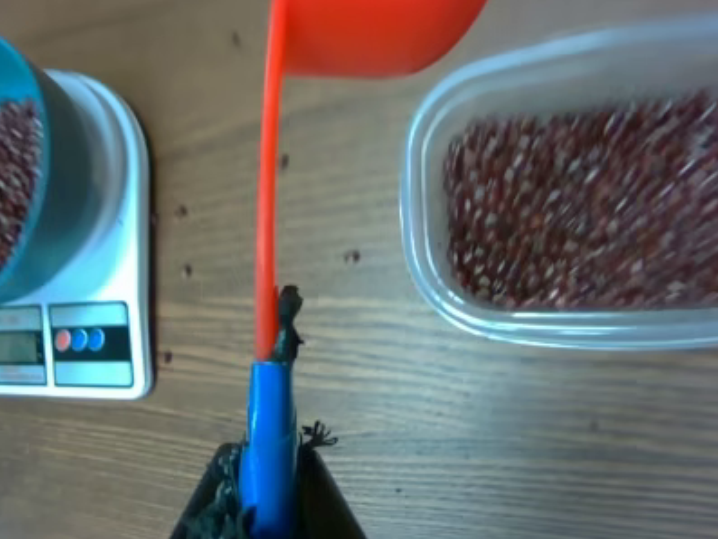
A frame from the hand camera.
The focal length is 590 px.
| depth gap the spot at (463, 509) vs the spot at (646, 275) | 4.3 centimetres |
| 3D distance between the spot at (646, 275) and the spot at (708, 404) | 6.9 centimetres |
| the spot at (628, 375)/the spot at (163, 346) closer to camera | The spot at (628, 375) |
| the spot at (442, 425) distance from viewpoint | 31.5 centimetres |
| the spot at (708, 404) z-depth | 28.3 centimetres |
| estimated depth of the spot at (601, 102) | 27.4 centimetres |
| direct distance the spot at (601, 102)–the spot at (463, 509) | 20.6 centimetres |
